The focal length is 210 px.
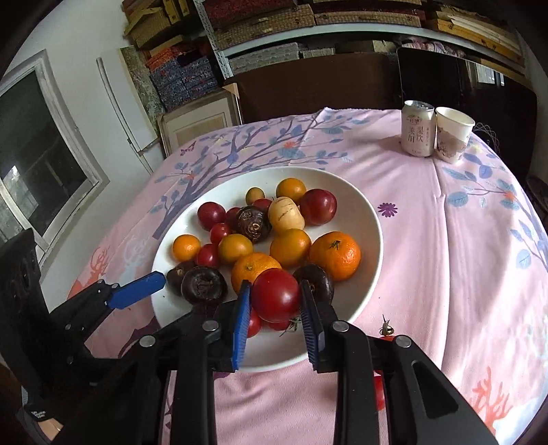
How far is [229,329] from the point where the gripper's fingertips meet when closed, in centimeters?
5.3

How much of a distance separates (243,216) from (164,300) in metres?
0.129

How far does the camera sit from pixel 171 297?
21.0 centimetres

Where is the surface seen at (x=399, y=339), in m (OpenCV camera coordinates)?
(0.050, 0.043, 0.066)

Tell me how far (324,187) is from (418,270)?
148 mm

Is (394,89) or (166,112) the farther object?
(166,112)

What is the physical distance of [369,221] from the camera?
192mm

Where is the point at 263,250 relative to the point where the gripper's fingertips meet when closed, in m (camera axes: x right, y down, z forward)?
(-0.015, -0.018, 0.108)

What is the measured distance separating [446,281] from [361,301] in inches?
4.18

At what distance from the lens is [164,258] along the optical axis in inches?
9.43

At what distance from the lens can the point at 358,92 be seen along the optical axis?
0.816 meters

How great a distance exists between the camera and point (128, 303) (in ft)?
0.481

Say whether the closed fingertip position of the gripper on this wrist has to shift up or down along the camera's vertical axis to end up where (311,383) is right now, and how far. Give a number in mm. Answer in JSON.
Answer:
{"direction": "down", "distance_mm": 86}

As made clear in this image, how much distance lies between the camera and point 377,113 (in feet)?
1.388

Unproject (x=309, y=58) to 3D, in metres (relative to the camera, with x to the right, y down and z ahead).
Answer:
(0.168, -0.869, 0.768)

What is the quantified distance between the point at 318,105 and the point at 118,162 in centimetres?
125.8

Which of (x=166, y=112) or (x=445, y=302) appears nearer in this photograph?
(x=445, y=302)

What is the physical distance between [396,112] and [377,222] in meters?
0.427

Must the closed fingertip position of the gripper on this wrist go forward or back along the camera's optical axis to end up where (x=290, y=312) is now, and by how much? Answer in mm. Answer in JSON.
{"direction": "back", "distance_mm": 18}

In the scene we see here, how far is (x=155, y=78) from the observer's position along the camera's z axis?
103.2cm

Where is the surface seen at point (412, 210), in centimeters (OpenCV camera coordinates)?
(17.0, -2.9, 22.2)

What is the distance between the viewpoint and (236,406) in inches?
5.37

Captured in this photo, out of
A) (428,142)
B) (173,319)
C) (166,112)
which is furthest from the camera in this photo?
(166,112)

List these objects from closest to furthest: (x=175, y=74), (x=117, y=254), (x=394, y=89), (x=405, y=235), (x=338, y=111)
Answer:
(x=405, y=235) → (x=117, y=254) → (x=338, y=111) → (x=394, y=89) → (x=175, y=74)

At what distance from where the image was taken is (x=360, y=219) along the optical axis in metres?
0.204

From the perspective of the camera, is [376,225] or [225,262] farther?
[225,262]

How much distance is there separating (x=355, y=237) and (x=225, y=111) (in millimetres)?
1158
